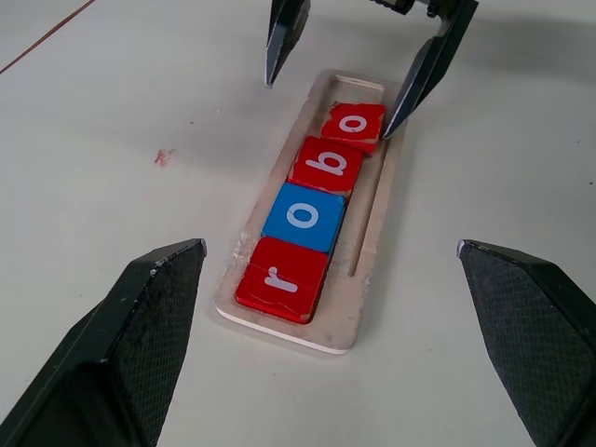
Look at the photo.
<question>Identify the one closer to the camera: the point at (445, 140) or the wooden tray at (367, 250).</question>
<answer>The wooden tray at (367, 250)</answer>
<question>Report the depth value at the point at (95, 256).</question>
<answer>0.163 meters</answer>
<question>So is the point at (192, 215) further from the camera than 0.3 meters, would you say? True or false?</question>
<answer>False</answer>
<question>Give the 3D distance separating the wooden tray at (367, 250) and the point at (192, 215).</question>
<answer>0.084 meters</answer>
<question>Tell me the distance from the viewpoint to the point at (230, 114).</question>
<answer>0.214 meters</answer>
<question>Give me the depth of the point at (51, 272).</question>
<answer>0.158 meters</answer>
